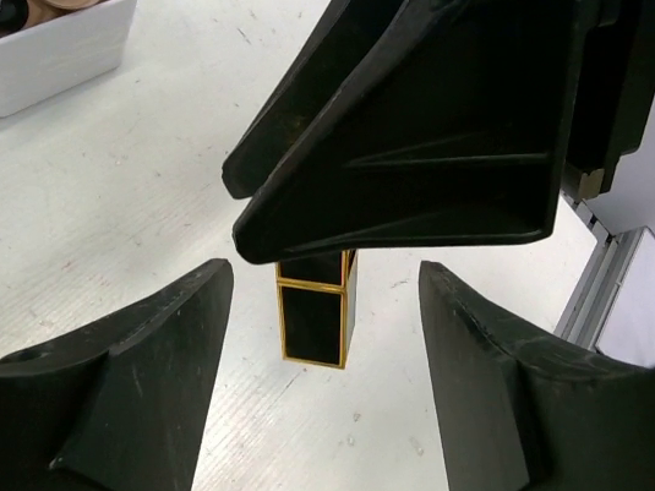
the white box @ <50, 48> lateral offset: Left 14.8 cm
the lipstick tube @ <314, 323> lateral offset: Left 0.3 cm
